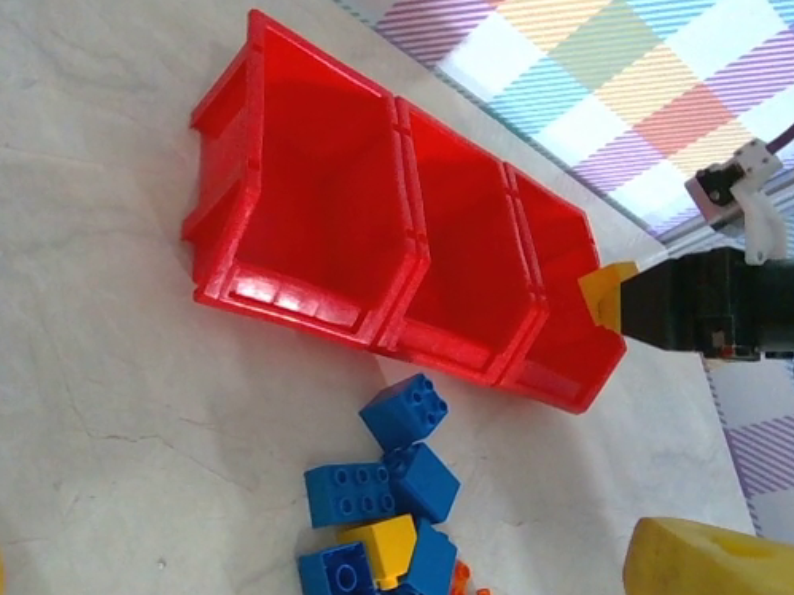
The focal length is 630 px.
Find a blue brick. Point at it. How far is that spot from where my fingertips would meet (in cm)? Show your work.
Where the fingertips would meet: pixel (311, 553), depth ≈ 9.3 cm
Blue brick: pixel (349, 493), depth ≈ 35.1 cm
Forward = object depth - fingertip depth = 35.1 - 9.3 = 25.8 cm
Right of the fingertips ≈ 2.4 cm
Down from the fingertips ≈ 6.4 cm
Total distance = sqrt(forward^2 + right^2 + down^2) = sqrt(25.8^2 + 2.4^2 + 6.4^2) = 26.7 cm
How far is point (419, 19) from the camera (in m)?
0.654
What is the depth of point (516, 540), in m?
0.453
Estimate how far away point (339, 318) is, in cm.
37.7
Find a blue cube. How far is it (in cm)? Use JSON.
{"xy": [422, 589], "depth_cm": 34.2}
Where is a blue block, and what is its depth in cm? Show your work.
Location: (338, 586)
Opposite edges: (303, 590), (371, 573)
Size in the image = sqrt((371 - 303)^2 + (590 - 573)^2) = 70 px
True size ≈ 3.7 cm
Distance = focal length * true size / size in the image = 630 * 3.7 / 70 = 33.3 cm
